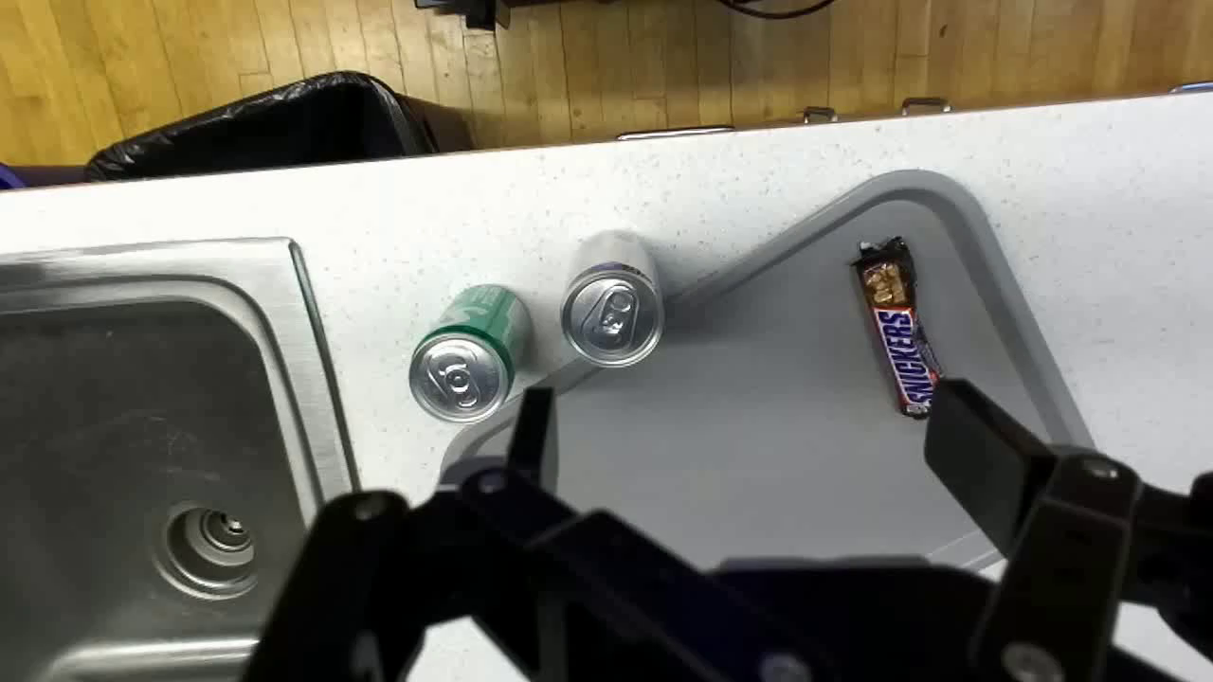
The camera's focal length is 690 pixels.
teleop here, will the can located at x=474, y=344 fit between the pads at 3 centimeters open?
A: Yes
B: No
B: No

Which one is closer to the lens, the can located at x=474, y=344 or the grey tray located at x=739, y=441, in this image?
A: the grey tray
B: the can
B: the can

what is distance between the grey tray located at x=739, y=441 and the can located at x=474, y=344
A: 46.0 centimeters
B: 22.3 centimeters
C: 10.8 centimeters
B: 22.3 centimeters

